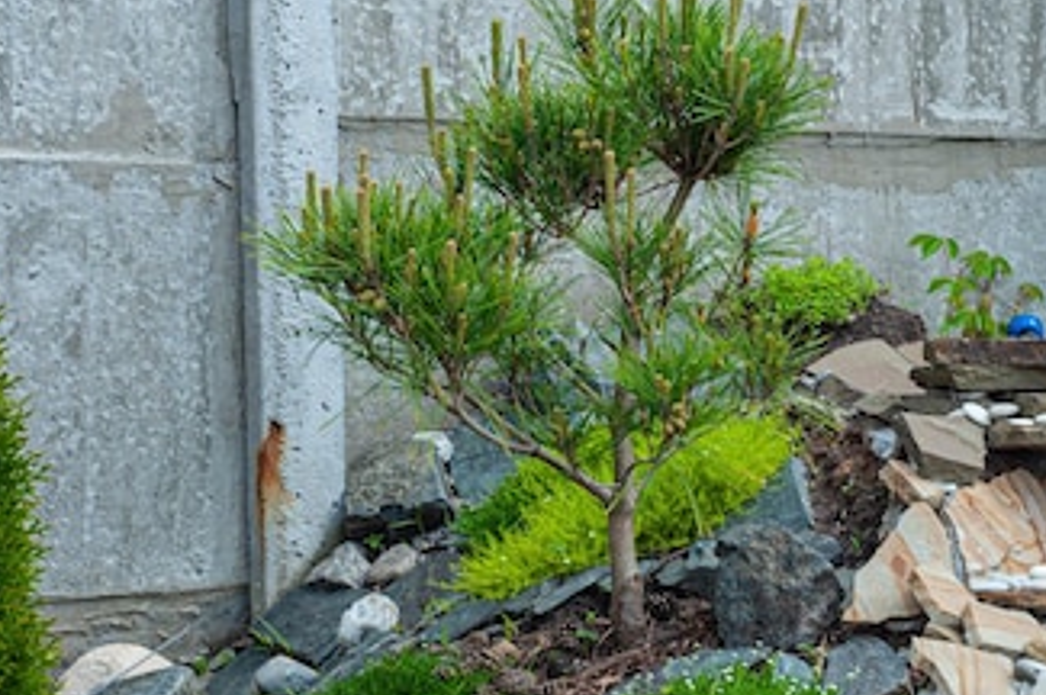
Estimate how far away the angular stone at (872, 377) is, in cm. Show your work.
Opposite edges: (807, 382), (923, 361)
Actual size ≈ 29.0 cm
Apparent size = √((923 − 807)² + (382 − 361)²) = 118 px
Focal length ≈ 2150 px
Depth = focal length × actual size ÷ apparent size = 2150 × 29.0 ÷ 118 = 528.4 cm
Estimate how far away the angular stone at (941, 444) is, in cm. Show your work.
Opposite edges: (903, 446), (987, 446)
Actual size ≈ 17.9 cm
Apparent size = 987 − 903 = 84 px
Depth = focal length × actual size ÷ apparent size = 2150 × 17.9 ÷ 84 = 458.2 cm
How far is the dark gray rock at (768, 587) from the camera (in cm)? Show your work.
Opposite edges: (710, 588), (842, 589)
Actual size ≈ 26.9 cm
Apparent size = √((842 − 710)² + (589 − 588)²) = 132 px
Depth = focal length × actual size ÷ apparent size = 2150 × 26.9 ÷ 132 = 438.1 cm
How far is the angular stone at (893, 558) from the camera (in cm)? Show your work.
Opposite edges: (935, 510), (847, 623)
Actual size ≈ 29.0 cm
Apparent size = √((935 − 847)² + (623 − 510)²) = 143 px
Depth = focal length × actual size ÷ apparent size = 2150 × 29.0 ÷ 143 = 436.0 cm
